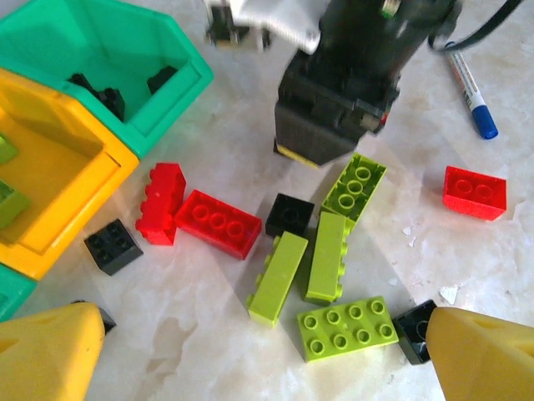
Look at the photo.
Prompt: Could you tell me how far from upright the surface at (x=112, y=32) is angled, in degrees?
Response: 2°

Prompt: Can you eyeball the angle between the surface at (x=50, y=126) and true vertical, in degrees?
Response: 2°

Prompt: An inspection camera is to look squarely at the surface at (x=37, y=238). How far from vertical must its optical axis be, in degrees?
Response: 49°

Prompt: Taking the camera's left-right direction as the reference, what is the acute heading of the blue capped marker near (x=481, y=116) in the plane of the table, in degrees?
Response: 87°

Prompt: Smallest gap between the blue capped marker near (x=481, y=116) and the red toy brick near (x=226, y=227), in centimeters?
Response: 23.5 cm

